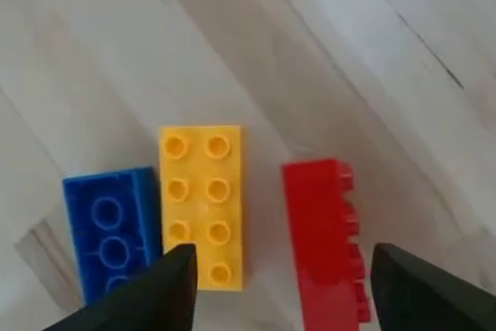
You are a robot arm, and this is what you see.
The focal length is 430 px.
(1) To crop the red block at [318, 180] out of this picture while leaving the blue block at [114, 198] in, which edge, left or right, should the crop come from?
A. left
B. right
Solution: B
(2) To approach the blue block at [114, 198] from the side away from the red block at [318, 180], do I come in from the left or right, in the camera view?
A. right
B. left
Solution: B
